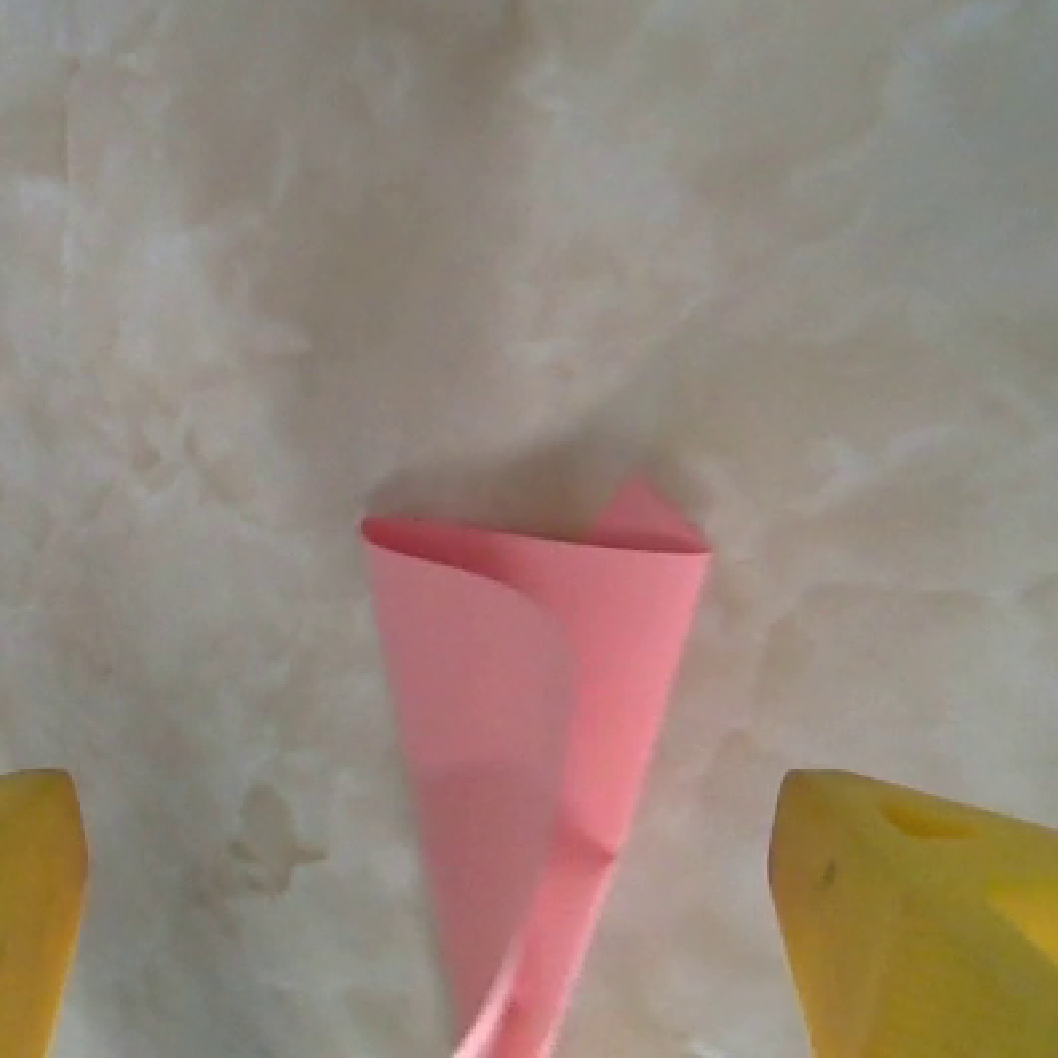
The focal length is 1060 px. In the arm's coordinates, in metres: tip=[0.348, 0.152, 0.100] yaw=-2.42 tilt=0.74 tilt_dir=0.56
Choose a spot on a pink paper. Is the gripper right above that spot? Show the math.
Pink paper: at (533, 645)
Where the gripper would land: (830, 511)
Offset right in the picture ≈ -0.051 m
Offset up in the picture ≈ -0.041 m
Picture right, in the arm's axes = (cos(yaw), sin(yaw)) = (cos(-2.42), sin(-2.42)) = (-0.751, -0.661)
Picture up, in the arm's axes = (-sin(yaw), cos(yaw)) = (0.661, -0.751)
Move = offset right × picture right + offset up × picture up = -0.051 × (-0.751, -0.661) + (-0.041) × (0.661, -0.751) = (0.011, 0.065) m
Target = tip + move = (0.348, 0.152) + (0.011, 0.065) = (0.359, 0.217) m
Length of the move = √(0.011² + 0.065²) = 0.066 m
Lined up (within 0.02 m)? 0.066 ≥ 0.02, so no
